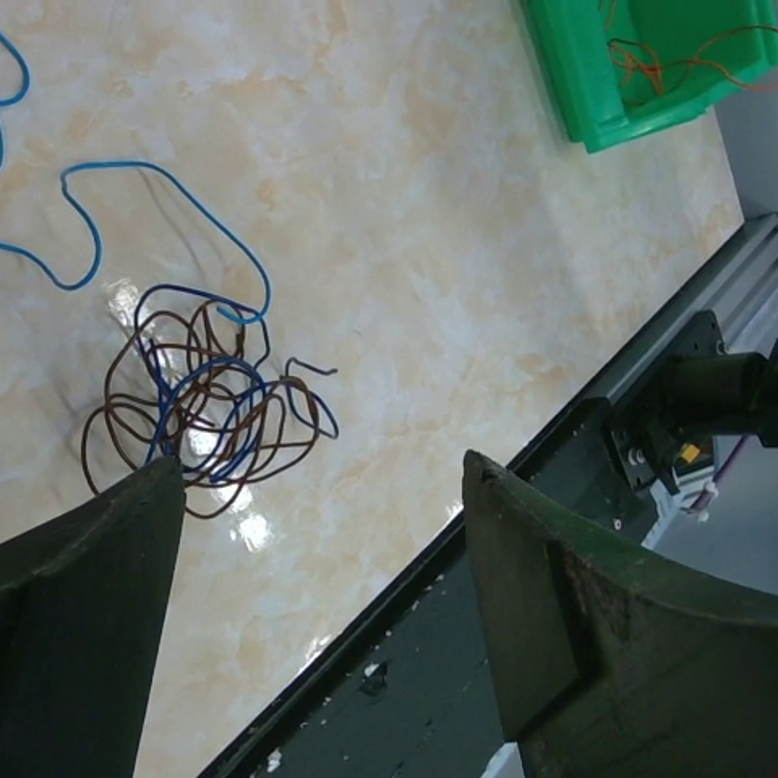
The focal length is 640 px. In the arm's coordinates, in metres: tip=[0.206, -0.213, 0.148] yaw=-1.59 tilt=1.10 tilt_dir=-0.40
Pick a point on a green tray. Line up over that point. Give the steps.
Green tray: pixel (569, 31)
Spot straight below the gripper: (132, 465)
Offset right in the image ~ 0.259 m
Offset up in the image ~ 0.271 m
Image right, in the arm's axes = (cos(yaw), sin(yaw)) = (cos(-1.59), sin(-1.59)) = (-0.019, -1.000)
Image up, in the arm's axes = (-sin(yaw), cos(yaw)) = (1.000, -0.019)
Move = offset right * image right + offset up * image up = 0.259 * (-0.019, -1.000) + 0.271 * (1.000, -0.019) = (0.266, -0.264) m
New position = tip + move = (0.206, -0.213) + (0.266, -0.264) = (0.472, -0.477) m
Length of the move = sqrt(0.266**2 + (-0.264)**2) = 0.375 m
Already lined up (within 0.02 m)? 0.375 >= 0.02, so no
